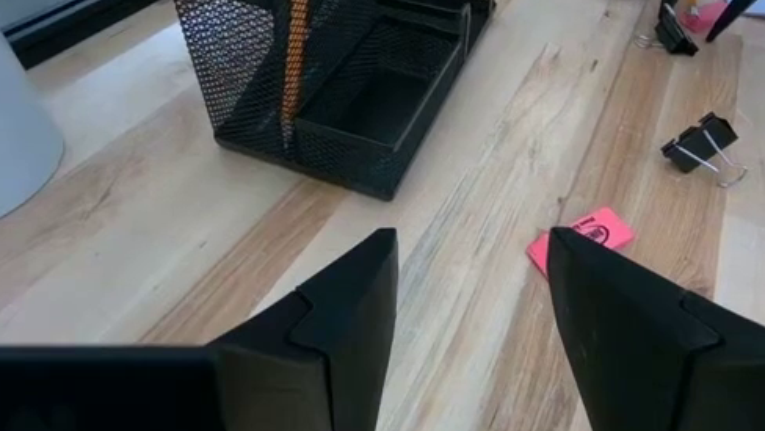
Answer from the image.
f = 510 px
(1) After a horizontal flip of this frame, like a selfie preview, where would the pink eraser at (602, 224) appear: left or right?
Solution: left
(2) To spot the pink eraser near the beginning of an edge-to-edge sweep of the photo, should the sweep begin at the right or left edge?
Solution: right
